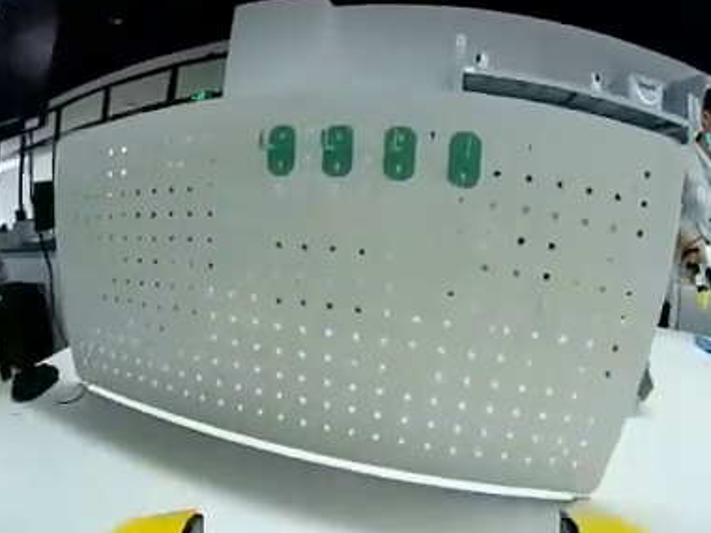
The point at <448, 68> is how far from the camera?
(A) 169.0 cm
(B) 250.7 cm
B
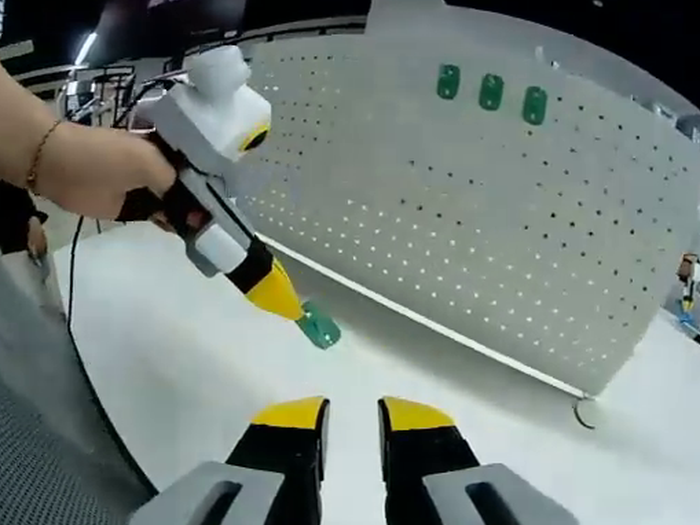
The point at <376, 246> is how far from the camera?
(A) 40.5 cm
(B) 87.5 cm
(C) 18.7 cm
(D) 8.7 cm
A
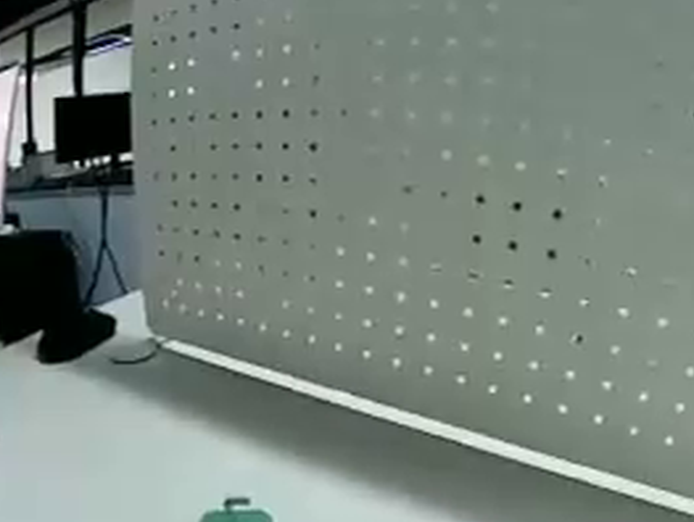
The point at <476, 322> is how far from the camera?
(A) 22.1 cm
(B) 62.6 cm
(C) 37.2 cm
C
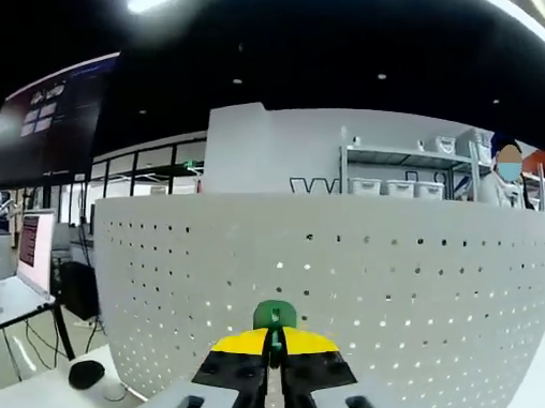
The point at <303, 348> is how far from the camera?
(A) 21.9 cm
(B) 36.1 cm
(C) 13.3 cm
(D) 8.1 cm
D
